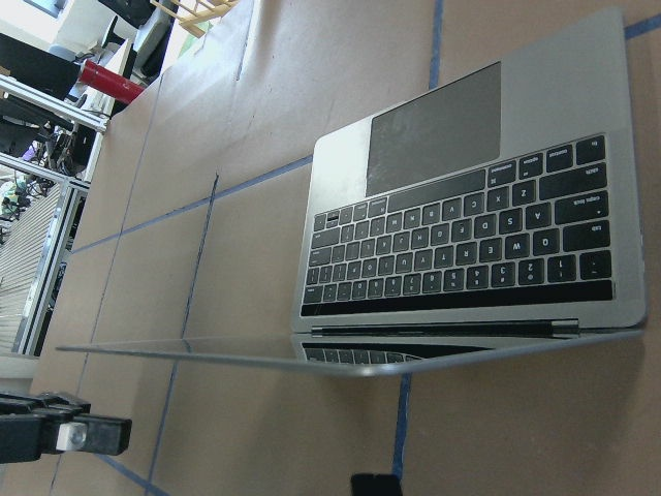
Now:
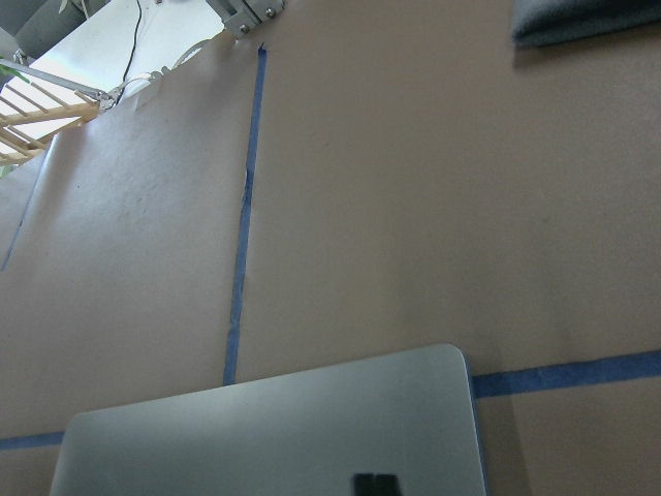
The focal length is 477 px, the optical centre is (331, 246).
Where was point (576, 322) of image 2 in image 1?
out of view
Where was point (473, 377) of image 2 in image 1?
[626, 26]
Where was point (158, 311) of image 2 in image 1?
[372, 65]
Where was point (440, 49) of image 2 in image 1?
out of view
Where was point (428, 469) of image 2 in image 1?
[584, 85]
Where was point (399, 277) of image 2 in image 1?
out of view
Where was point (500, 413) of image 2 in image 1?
[642, 44]
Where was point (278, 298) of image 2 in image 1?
[470, 26]
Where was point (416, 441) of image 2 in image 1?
[577, 73]
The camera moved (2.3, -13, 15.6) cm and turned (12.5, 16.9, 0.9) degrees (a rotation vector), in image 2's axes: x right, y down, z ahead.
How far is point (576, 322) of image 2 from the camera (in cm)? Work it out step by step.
Match in image 1: out of view, so can't triangulate
Depth ≈ 20.8 cm
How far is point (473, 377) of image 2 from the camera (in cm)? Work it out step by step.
Match in image 1: (626, 26)
Lens distortion: small
Corrected for the turn = (626, 26) rotated by (-12.5, -16.9, -0.9) degrees = (443, 157)
Parallax in y = 157 - 377 = -220 px
Pixels from centre = 157 - 246 = -89 px
Depth = (focal length × move down - pixels from centre × move ahead) / parallax = (477 × (-13) - (-89) × 15.6) / (-220) = (-6201 - (-1388.4)) / (-220) = -4812.6 / (-220) = 21.9 cm
